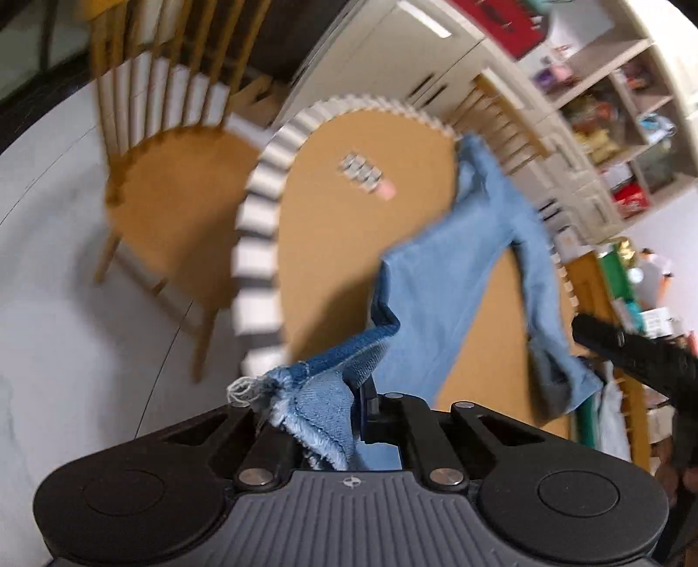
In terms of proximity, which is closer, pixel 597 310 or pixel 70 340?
pixel 70 340

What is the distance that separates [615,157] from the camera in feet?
3.934

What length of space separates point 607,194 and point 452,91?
104.4 centimetres

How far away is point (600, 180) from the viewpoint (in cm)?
128.5

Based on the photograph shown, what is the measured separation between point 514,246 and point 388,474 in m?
0.588

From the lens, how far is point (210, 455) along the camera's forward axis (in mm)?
65

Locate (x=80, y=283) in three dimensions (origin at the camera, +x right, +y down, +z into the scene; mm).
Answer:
(-814, -69, 747)

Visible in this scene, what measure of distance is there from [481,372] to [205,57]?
1994mm

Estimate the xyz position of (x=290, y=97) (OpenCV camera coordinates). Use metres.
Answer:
(-0.284, -0.969, 1.299)

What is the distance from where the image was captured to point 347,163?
38.5 centimetres

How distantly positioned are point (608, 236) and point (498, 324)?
5.880 feet

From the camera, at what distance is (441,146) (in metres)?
0.574

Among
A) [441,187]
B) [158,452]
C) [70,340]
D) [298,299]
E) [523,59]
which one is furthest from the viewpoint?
[523,59]

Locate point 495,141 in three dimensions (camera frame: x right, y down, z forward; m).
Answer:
(0.643, -0.735, 1.242)

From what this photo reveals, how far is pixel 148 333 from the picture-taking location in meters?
0.838

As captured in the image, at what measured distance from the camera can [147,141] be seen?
1.993 feet

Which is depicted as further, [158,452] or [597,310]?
[597,310]

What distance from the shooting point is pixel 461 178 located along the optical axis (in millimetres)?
534

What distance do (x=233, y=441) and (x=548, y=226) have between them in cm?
187.6

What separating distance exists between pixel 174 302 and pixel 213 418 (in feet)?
3.196

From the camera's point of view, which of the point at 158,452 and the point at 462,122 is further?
the point at 462,122

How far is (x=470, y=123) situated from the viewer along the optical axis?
120.6cm

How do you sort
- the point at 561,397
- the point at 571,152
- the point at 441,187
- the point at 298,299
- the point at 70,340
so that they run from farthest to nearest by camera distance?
the point at 571,152, the point at 70,340, the point at 441,187, the point at 561,397, the point at 298,299
